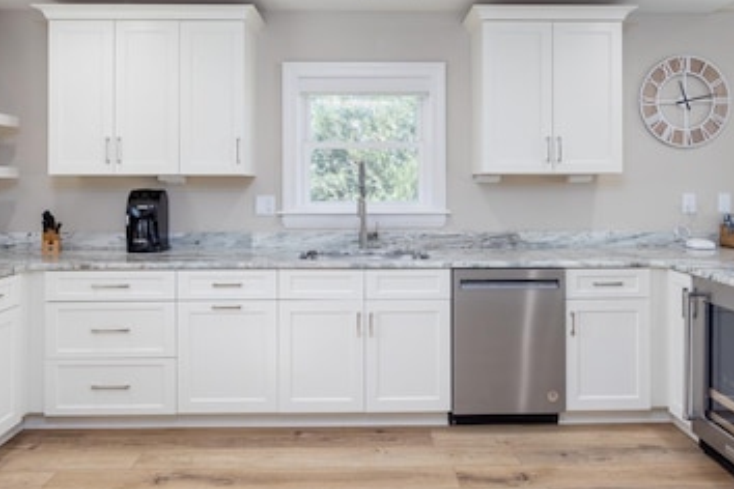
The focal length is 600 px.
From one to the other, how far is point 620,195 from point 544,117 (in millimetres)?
798

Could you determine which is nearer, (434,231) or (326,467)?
(326,467)

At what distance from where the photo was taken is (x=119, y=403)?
3092mm

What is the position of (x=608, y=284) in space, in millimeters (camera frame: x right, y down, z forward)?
(1236, 192, 3082)

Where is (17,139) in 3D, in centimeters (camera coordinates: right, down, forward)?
(-208, -64, 354)

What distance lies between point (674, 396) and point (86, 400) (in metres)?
2.93

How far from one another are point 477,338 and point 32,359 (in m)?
2.22

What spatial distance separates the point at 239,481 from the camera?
2.62 metres

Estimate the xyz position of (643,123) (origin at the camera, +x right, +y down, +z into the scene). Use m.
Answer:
(1.69, -0.75, 3.58)

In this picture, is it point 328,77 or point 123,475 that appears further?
point 328,77

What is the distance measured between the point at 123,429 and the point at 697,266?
2905 mm

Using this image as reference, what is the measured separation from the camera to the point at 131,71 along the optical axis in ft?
10.4

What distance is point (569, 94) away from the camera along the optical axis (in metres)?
3.22

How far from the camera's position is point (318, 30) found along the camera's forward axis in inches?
137

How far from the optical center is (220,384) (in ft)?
10.2

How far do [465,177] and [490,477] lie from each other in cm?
168

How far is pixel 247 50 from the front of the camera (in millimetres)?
3233

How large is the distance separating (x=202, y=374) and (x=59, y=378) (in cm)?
70

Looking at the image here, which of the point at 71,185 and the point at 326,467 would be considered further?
the point at 71,185

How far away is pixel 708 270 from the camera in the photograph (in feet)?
8.71

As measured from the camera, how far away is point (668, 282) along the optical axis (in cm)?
306
